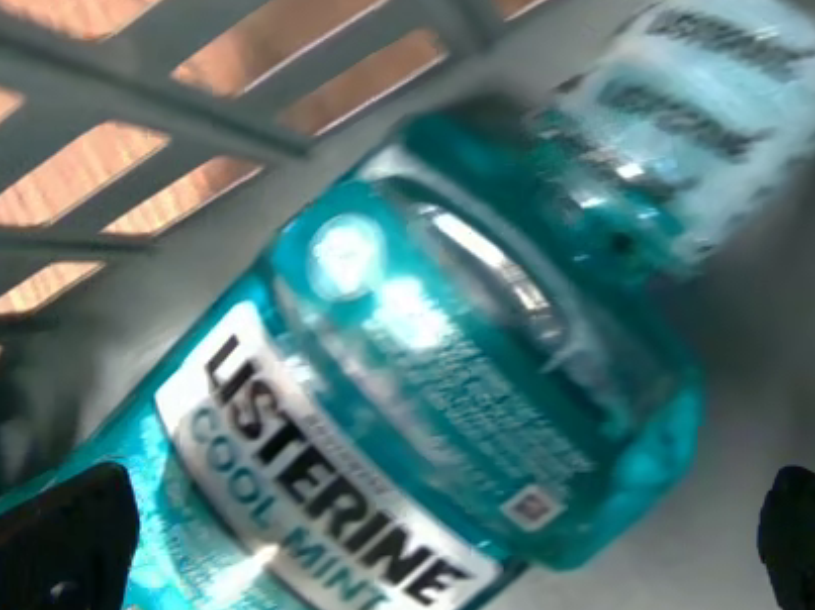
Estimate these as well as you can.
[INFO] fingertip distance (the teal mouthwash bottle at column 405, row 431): 12 millimeters
